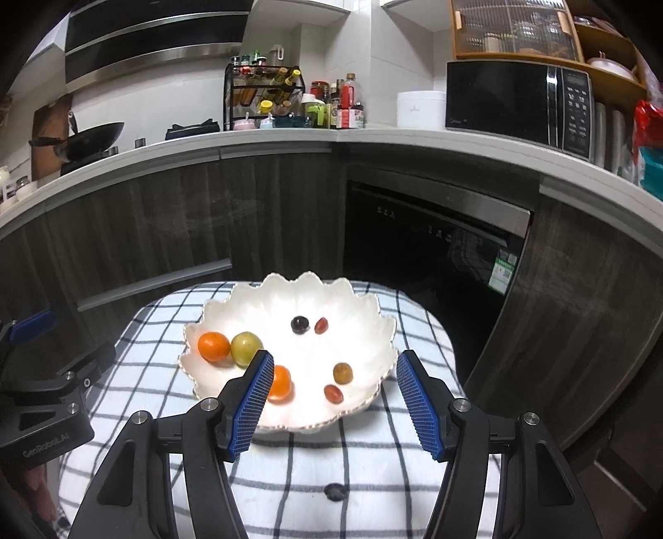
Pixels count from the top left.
**Does the spot at pixel <402, 111> fall at a range of less than 50 cm from the camera?
Options: No | Yes**
No

**Does the spot at pixel <300, 193> fall at a range of less than 42 cm from the camera?
Options: No | Yes**
No

**Does the spot at pixel <531, 214> fall at a range of less than 10 cm from the camera?
Options: No | Yes**
No

**Does the spot at pixel <263, 154> fall at a range of less than 100 cm from the camera?
Options: No | Yes**
Yes

**Does the spot at pixel <242, 462> fall at a range of less than 53 cm from the camera?
Options: Yes | No**
Yes

**Does the spot at pixel <142, 281> fall at a range of less than 40 cm from the camera?
Options: Yes | No**
No

**How much distance separates the camera from the spot at pixel <379, 172>?
Options: 37 cm | 66 cm**
66 cm

